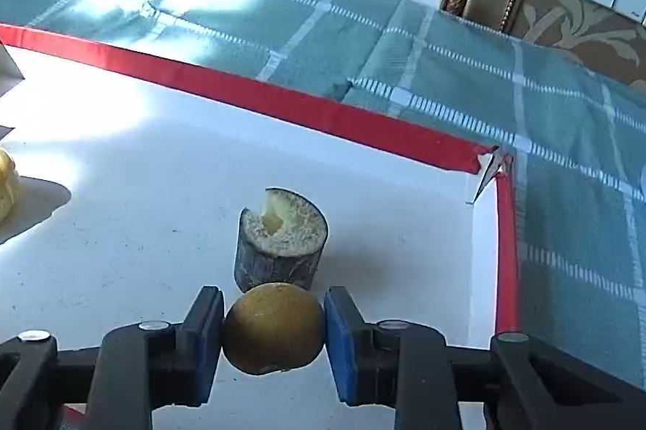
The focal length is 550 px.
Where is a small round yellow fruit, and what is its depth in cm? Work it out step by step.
Position in the image: (275, 330)
Edges: (264, 284), (279, 370)
Size in the image = sqrt((279 - 264)^2 + (370 - 284)^2) = 87 px
Actual size ≈ 2.2 cm
Distance = focal length * actual size / size in the image = 550 * 2.2 / 87 = 13.9 cm
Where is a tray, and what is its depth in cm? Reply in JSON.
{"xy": [141, 156], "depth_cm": 27.5}
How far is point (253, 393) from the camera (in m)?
0.191
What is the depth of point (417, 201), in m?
0.278
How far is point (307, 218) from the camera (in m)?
0.215
